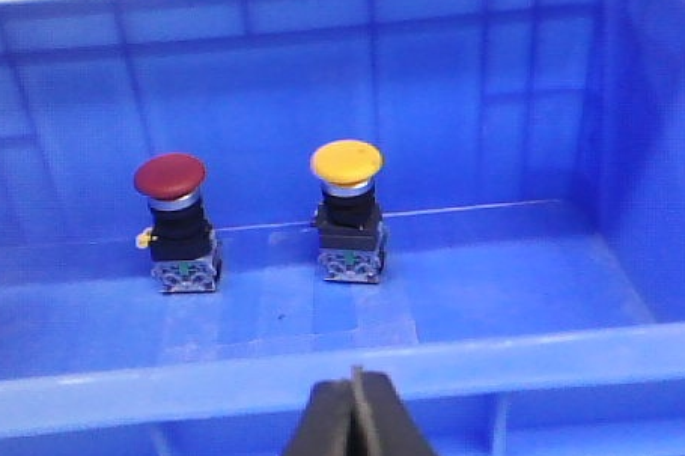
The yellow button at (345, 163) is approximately 0.037 meters in width.
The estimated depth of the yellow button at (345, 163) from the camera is 0.384 meters.
